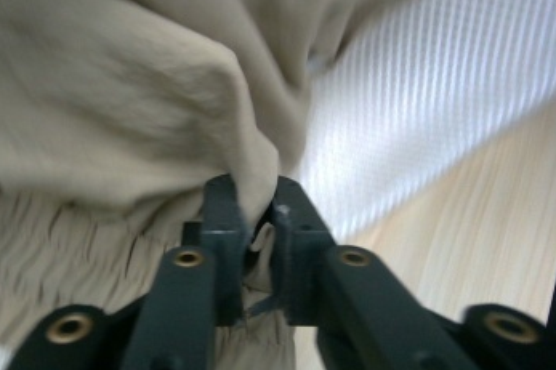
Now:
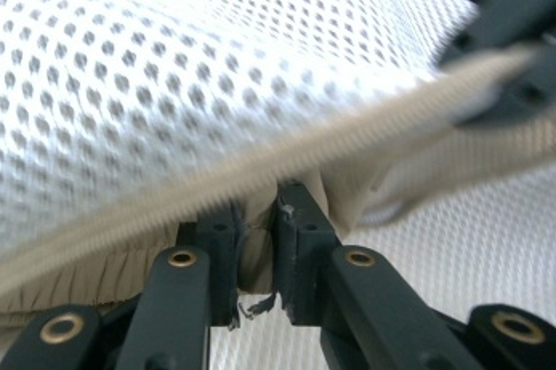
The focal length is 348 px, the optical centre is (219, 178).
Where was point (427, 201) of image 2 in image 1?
[379, 56]
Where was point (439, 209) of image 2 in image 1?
[391, 64]
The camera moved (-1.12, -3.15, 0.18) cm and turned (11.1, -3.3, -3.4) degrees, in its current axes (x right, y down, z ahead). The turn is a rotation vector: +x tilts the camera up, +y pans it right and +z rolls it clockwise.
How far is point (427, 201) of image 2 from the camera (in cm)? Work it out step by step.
In image 1: (379, 56)
Lens distortion: small
Corrected for the turn = (379, 56) rotated by (-11.1, 3.3, 3.4) degrees = (401, 135)
Shift in y = 135 − 201 = -66 px
Pixels from centre = 135 − 178 = -43 px
Depth = (focal length × move down − pixels from centre × move ahead) ÷ shift = (348 × (-3.15) − (-43) × 0.18) ÷ (-66) = (-1096.2 − (-7.74)) ÷ (-66) = -1088.46 ÷ (-66) = 16.5 cm
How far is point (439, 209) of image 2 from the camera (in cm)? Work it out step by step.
In image 1: (391, 64)
Lens distortion: small
Corrected for the turn = (391, 64) rotated by (-11.1, 3.3, 3.4) degrees = (414, 143)
Shift in y = 143 − 209 = -66 px
Pixels from centre = 143 − 178 = -35 px
Depth = (focal length × move down − pixels from centre × move ahead) ÷ shift = (348 × (-3.15) − (-35) × 0.18) ÷ (-66) = (-1096.2 − (-6.3)) ÷ (-66) = -1089.9 ÷ (-66) = 16.5 cm
